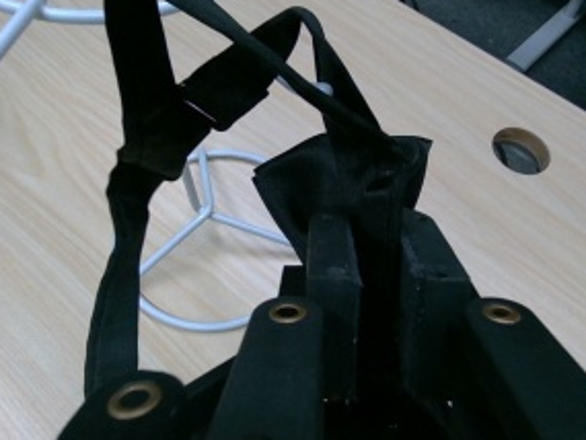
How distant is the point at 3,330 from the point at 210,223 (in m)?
0.138

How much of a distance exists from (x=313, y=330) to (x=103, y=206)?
0.291 m

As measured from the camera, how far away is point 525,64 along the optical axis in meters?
1.246

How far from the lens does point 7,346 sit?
0.278 metres

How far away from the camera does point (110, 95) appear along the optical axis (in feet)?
1.224

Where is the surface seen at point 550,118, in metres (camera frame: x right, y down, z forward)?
(0.228, -0.090, 0.378)

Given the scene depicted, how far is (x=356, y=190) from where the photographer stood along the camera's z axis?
3.99 inches

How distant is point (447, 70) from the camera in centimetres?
40.1

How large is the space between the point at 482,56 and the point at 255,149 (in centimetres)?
24.1

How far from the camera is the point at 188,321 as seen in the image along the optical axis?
281 millimetres

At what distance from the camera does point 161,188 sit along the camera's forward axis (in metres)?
0.332

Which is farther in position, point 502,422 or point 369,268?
point 369,268

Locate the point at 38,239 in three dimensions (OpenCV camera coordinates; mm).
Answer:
(-169, 13, 312)

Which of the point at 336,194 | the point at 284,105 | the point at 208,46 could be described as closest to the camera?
the point at 336,194

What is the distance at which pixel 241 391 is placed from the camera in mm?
56

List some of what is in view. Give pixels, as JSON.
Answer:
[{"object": "long strap", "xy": [120, 216]}]

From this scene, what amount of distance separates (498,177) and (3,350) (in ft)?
1.180

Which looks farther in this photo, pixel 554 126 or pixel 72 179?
pixel 554 126
